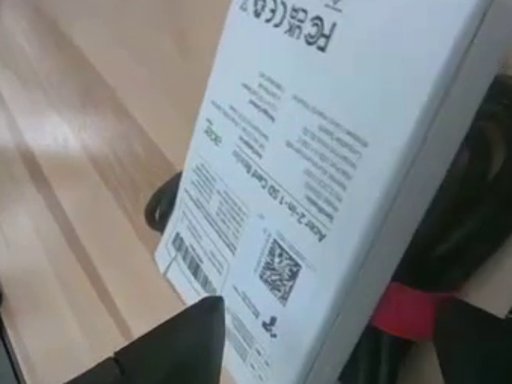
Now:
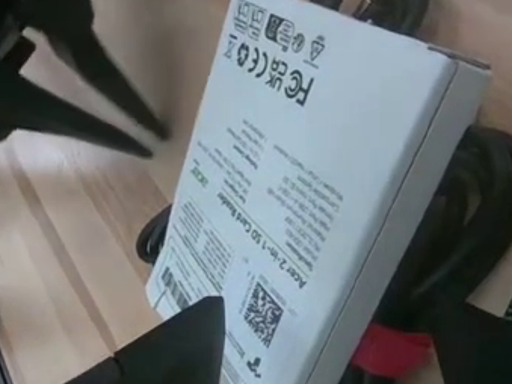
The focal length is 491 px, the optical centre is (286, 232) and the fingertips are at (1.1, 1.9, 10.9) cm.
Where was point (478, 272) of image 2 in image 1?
[504, 228]
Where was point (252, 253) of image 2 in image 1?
[269, 209]
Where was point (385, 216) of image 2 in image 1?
[411, 164]
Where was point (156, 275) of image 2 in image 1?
[166, 242]
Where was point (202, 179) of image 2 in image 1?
[215, 138]
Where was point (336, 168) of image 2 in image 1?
[359, 114]
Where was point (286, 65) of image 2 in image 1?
[306, 12]
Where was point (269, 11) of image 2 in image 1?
out of view
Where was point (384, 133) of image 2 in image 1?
[412, 74]
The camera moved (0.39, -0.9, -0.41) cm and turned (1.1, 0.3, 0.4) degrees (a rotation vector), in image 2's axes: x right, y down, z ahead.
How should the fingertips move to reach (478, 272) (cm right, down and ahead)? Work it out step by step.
Match in image 1: (504, 228)
Lens distortion: small
Corrected for the turn = (504, 228) rotated by (-1.1, -0.3, -0.4) degrees = (501, 236)
Parallax in y = 236 - 272 = -36 px
Pixels from centre = 236 - 232 = 4 px
Depth = (focal length * move down - pixels from centre * move ahead) / parallax = (491 * (-0.9) - 4 * (-0.41)) / (-36) = (-441.9 - (-1.64)) / (-36) = -440.26 / (-36) = 12.2 cm
Right of the camera = (x - centre x) * depth / focal length = (478 - 286) * 12.2 / 491 = 4.8 cm
Down from the camera = (y - centre y) * depth / focal length = (272 - 232) * 12.2 / 491 = 1.0 cm
Offset = (right, down, depth) - fingertips = (4.8, 1.0, 12.2) - (1.1, 1.9, 10.9) = (3.7, -0.9, 1.3) cm
Is that point where the fingertips would close? no
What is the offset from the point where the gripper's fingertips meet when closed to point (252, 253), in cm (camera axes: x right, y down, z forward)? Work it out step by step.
Match in image 1: (269, 209)
Lens distortion: small
Corrected for the turn = (269, 209) rotated by (-1.1, -0.3, -0.4) degrees = (266, 219)
Parallax in y = 219 - 253 = -34 px
Pixels from centre = 219 - 232 = -13 px
Depth = (focal length * move down - pixels from centre * move ahead) / parallax = (491 * (-0.9) - (-13) * (-0.41)) / (-34) = (-441.9 - 5.33) / (-34) = -447.23 / (-34) = 13.2 cm
Right of the camera = (x - centre x) * depth / focal length = (252 - 286) * 13.2 / 491 = -0.9 cm
Down from the camera = (y - centre y) * depth / focal length = (253 - 232) * 13.2 / 491 = 0.6 cm
Offset = (right, down, depth) - fingertips = (-0.9, 0.6, 13.2) - (1.1, 1.9, 10.9) = (-2.0, -1.3, 2.3) cm
Is that point where the fingertips would close? no
